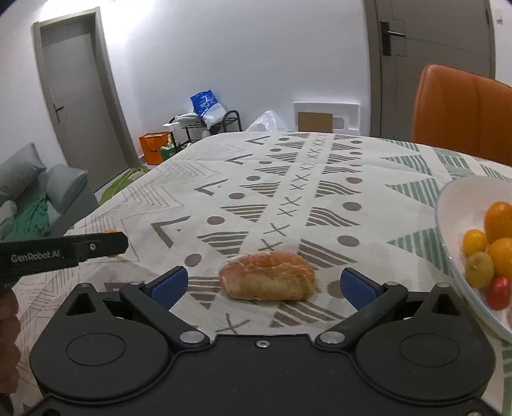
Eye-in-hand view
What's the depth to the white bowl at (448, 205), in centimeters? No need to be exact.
Roughly 16 cm.

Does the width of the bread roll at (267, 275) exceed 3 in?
Nope

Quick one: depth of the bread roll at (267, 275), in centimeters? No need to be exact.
Around 16 cm.

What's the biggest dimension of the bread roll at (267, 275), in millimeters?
Somewhere around 69 mm.

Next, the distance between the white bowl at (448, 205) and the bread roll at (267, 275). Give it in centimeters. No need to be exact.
It comes to 16 cm.

